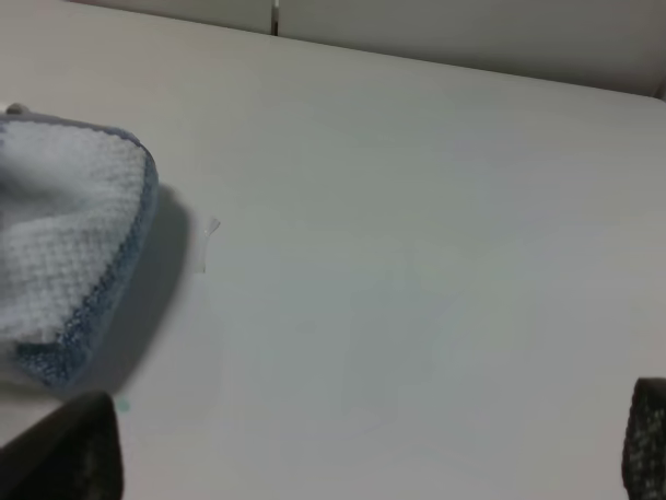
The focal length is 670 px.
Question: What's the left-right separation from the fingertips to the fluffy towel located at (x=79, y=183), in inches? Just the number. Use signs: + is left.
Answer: 6.2

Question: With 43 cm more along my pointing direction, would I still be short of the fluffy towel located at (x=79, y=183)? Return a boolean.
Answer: False

